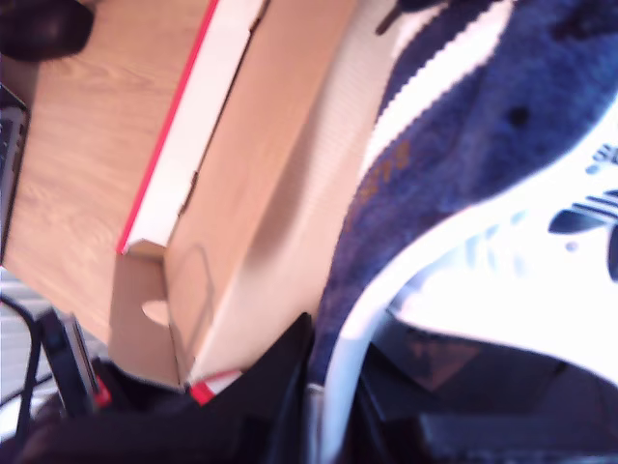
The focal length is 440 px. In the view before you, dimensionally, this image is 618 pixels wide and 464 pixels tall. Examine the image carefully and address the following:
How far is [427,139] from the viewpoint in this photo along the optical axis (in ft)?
0.255

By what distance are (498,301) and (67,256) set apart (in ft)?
1.805

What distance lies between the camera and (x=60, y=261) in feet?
1.747

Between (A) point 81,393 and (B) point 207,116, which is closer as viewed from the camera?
(A) point 81,393

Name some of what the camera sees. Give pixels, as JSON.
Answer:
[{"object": "shoebox", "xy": [262, 164]}]

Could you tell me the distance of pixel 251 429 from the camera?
0.062 m

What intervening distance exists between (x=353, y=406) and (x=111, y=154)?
49.8 centimetres

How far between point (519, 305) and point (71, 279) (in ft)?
1.767

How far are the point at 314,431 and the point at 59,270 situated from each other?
1.761 feet

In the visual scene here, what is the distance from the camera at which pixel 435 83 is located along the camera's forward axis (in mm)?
80

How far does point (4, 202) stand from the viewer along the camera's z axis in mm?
580

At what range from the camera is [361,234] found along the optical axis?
8.5cm

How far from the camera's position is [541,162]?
0.210 ft

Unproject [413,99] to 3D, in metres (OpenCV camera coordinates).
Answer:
(0.019, -0.025, 0.083)

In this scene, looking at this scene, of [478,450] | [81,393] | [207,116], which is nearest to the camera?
[478,450]

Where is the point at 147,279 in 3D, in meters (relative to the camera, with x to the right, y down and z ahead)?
(-0.155, 0.044, 0.408)

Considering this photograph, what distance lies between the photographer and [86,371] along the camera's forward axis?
0.796 feet

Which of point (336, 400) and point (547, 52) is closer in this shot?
point (547, 52)
